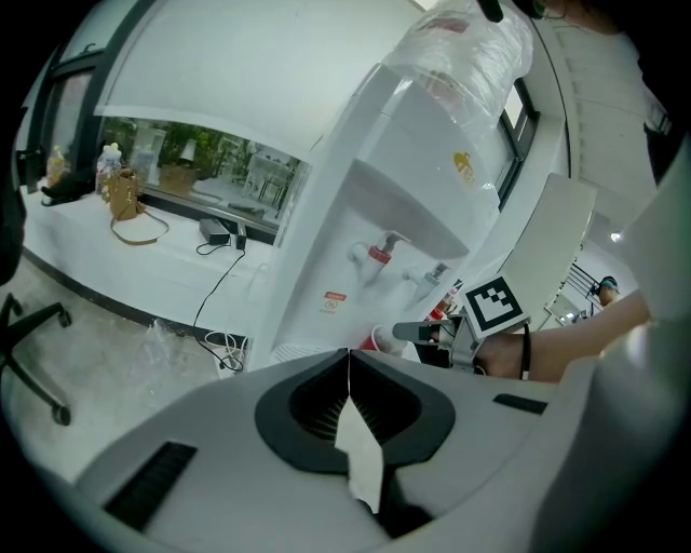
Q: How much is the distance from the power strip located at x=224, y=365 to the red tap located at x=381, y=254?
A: 0.700 metres
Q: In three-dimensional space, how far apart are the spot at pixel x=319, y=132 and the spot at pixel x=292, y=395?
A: 0.848 metres
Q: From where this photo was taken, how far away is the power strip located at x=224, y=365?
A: 0.486 metres
